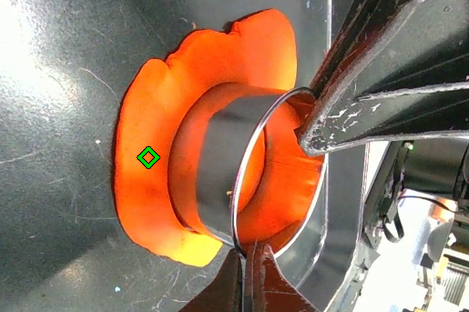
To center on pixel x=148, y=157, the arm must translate left.
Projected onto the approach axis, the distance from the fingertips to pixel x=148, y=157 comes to 1.8 centimeters.
